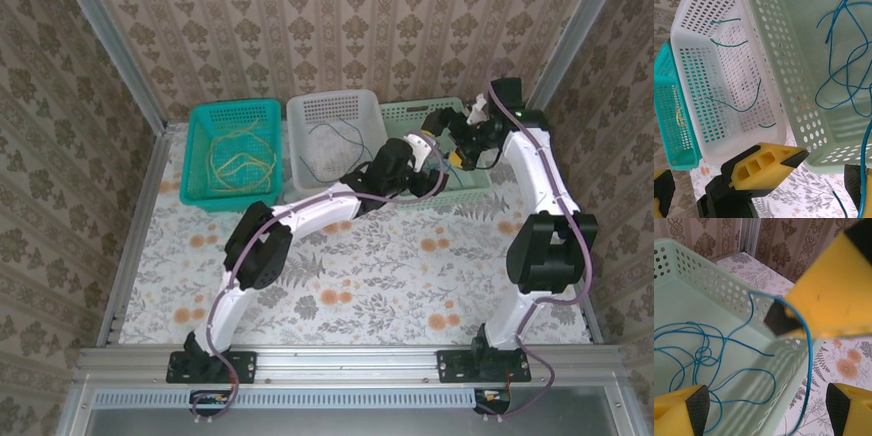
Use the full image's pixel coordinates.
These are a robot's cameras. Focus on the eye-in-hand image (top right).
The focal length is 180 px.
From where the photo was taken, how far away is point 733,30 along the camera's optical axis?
1.373ft

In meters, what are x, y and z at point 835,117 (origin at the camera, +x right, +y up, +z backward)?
(0.115, -0.014, -0.285)

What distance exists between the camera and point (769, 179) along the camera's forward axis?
14.7 centimetres

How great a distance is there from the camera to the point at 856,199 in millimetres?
88

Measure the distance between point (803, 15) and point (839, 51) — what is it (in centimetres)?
8.8

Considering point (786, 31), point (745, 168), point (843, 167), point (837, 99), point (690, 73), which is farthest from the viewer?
point (690, 73)

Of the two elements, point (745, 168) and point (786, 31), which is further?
point (786, 31)

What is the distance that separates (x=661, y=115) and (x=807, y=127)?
1.843 feet

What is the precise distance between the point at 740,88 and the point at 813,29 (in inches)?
8.44

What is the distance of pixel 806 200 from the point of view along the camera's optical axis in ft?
1.150

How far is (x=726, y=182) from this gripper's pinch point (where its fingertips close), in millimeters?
62

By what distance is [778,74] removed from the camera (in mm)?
252

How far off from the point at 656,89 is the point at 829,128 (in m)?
0.615

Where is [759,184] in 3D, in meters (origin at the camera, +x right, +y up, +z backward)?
(-0.003, -0.062, -0.145)

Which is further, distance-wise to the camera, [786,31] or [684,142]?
[684,142]

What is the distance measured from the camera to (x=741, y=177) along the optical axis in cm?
14.3

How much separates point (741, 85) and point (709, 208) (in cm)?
32.1

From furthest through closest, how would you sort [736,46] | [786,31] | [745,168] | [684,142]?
1. [684,142]
2. [736,46]
3. [786,31]
4. [745,168]

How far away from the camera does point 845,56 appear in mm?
260

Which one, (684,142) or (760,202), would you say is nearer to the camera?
(760,202)

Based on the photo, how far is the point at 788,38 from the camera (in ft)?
0.983

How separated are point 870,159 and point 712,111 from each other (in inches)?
13.45

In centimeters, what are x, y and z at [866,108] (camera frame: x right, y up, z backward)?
(14.6, 0.1, -25.2)

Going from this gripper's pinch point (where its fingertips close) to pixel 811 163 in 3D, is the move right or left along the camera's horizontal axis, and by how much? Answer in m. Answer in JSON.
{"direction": "right", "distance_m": 0.066}

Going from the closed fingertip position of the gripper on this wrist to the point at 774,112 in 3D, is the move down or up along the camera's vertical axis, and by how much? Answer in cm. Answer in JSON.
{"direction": "up", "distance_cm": 3.1}

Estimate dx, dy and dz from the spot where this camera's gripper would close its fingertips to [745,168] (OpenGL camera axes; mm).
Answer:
(-13, -14, -53)

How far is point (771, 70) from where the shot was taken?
0.246 meters
